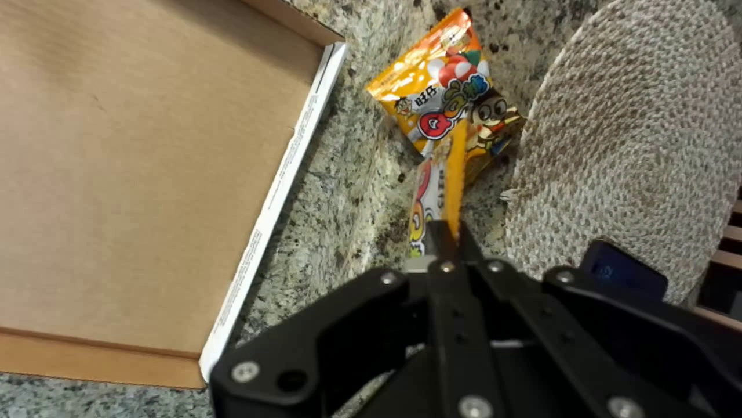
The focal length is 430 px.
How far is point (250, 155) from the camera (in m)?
0.38
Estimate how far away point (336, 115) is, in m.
0.41
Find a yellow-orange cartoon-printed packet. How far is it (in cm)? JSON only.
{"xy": [433, 90], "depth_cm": 29.9}
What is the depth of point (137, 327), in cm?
37.0
